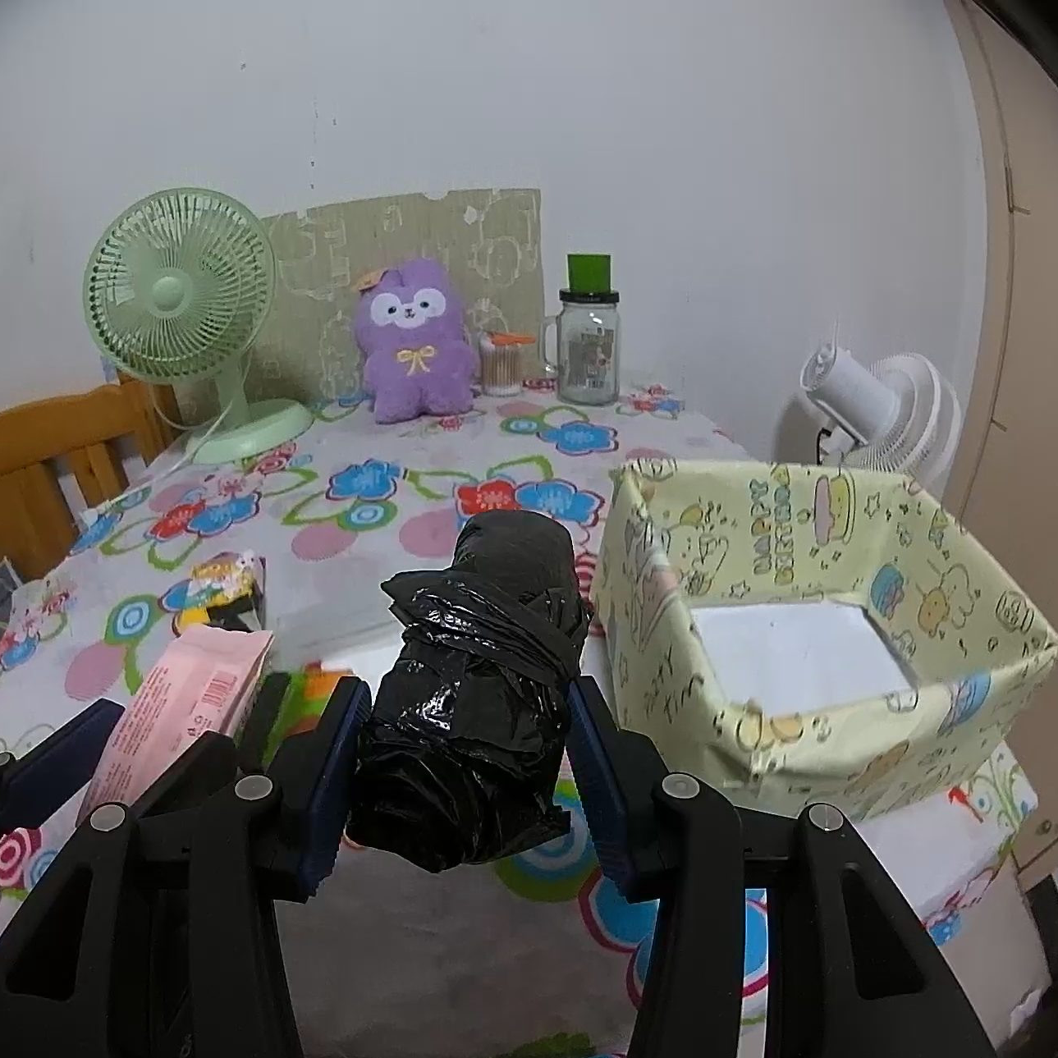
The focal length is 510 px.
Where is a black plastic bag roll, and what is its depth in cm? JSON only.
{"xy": [462, 739], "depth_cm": 9.4}
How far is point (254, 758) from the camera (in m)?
0.187
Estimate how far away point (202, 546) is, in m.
0.394
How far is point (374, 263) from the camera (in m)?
0.600
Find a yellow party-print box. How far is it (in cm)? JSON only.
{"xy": [695, 535], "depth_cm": 24.3}
